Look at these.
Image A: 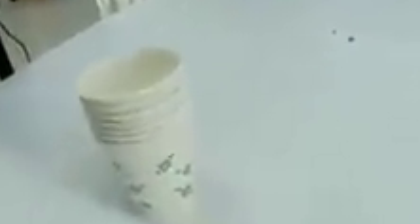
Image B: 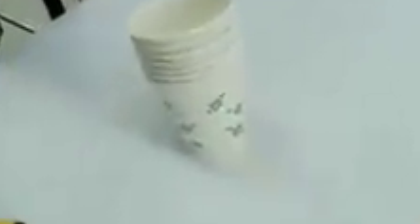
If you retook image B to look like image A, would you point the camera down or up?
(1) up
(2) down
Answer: 1
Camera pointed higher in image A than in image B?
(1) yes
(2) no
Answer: 1
